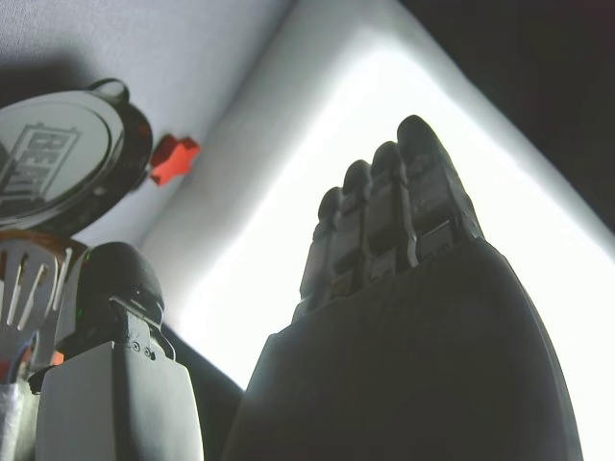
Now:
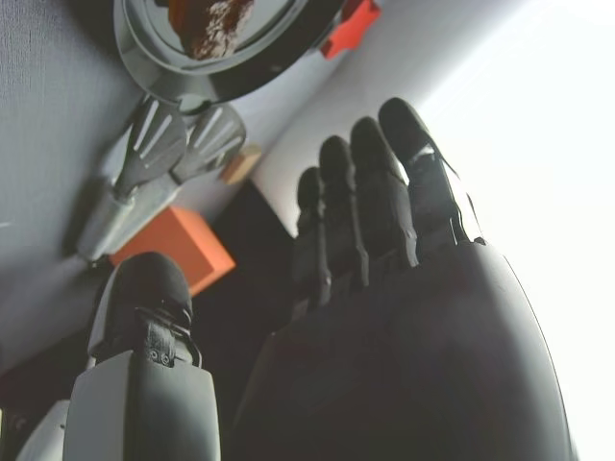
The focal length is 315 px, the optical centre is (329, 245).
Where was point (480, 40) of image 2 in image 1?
[288, 160]
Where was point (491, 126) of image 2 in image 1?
[314, 219]
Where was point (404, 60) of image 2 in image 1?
[235, 176]
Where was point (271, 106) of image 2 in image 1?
[118, 225]
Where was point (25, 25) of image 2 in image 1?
out of view
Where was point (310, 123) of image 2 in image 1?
[169, 229]
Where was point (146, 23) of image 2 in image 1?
out of view
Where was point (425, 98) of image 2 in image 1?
[259, 203]
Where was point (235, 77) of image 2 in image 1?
[59, 223]
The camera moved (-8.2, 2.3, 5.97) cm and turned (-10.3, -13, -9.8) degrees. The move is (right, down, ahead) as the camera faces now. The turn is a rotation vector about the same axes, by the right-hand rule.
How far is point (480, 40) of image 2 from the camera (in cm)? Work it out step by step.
Match in image 1: (288, 160)
Lens distortion: small
With the camera's turn undone = (288, 160) rotated by (10.3, 13, 9.8) degrees = (381, 95)
Disparity in x = 381 − 480 = -99 px
Pixels from centre = 381 − 329 = 52 px
Depth = (focal length × move right − pixels from centre × move ahead) ÷ disparity = (315 × (-8.2) − 52 × 5.97) ÷ (-99) = (-2583 − 310.44) ÷ (-99) = -2893.44 ÷ (-99) = 29.2 cm
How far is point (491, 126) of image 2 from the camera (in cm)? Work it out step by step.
Match in image 1: (314, 219)
Lens distortion: small
With the camera's turn undone = (314, 219) rotated by (10.3, 13, 9.8) degrees = (397, 164)
Disparity in x = 397 − 491 = -94 px
Pixels from centre = 397 − 329 = 68 px
Depth = (focal length × move right − pixels from centre × move ahead) ÷ disparity = (315 × (-8.2) − 68 × 5.97) ÷ (-94) = (-2583 − 405.96) ÷ (-94) = -2988.96 ÷ (-94) = 31.8 cm
